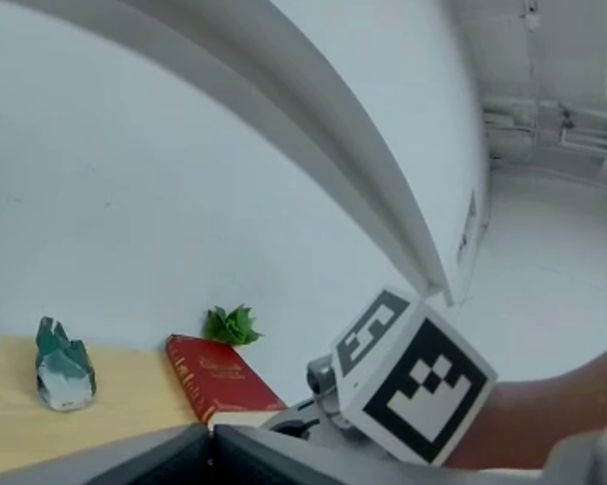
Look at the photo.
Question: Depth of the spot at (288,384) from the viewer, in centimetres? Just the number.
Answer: 95.0

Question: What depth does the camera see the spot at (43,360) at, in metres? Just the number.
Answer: 0.181

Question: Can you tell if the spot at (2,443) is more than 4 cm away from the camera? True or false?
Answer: true

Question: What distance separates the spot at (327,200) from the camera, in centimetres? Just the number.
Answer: 89.3

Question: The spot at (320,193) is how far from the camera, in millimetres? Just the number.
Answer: 860

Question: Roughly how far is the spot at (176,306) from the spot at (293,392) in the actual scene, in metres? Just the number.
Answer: 0.730

